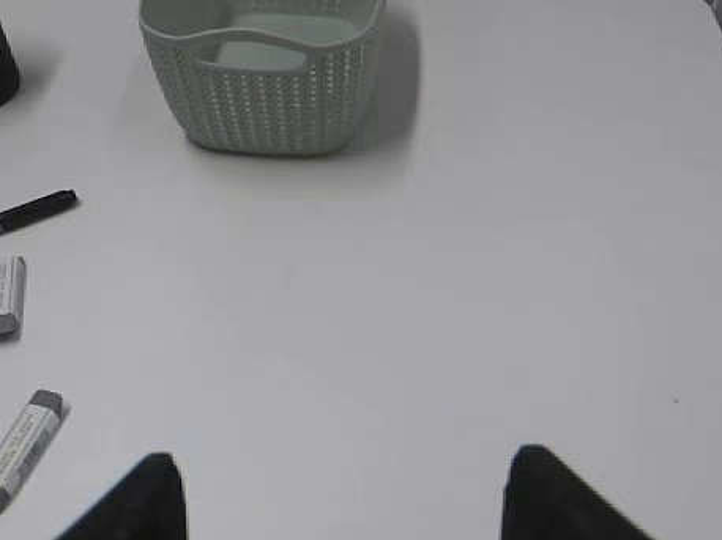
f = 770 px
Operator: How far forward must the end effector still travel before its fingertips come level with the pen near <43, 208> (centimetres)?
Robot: Roughly 39 cm.
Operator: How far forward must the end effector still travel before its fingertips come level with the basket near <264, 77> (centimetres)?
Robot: Roughly 40 cm.
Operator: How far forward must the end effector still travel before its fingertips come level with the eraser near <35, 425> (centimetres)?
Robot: Roughly 24 cm.
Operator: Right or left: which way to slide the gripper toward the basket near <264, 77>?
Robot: Left.
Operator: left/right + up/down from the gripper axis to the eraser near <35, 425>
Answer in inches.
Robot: Left by 6 in, then down by 5 in.
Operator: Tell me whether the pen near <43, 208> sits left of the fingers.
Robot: Yes.
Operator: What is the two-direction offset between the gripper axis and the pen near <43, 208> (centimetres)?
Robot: Left by 19 cm, then down by 5 cm.
